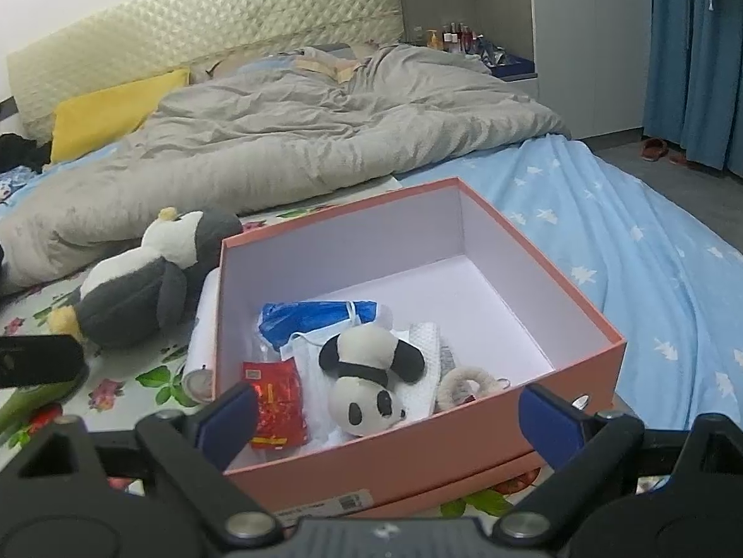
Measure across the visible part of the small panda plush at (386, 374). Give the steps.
Physical span ≈ 8.9 cm
Edges: (332, 386), (425, 366)
Span in pixels = √((425 − 332)² + (386 − 366)²) = 95 px
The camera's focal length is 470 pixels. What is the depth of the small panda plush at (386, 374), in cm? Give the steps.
Distance from the camera = focal length × physical span / span in pixels = 470 × 8.9 / 95 = 44.0 cm
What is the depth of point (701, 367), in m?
0.39
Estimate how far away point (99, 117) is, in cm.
154.0
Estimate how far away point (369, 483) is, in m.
0.31
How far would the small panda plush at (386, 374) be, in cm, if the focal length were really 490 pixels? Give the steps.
Distance from the camera = focal length × physical span / span in pixels = 490 × 8.9 / 95 = 45.9 cm
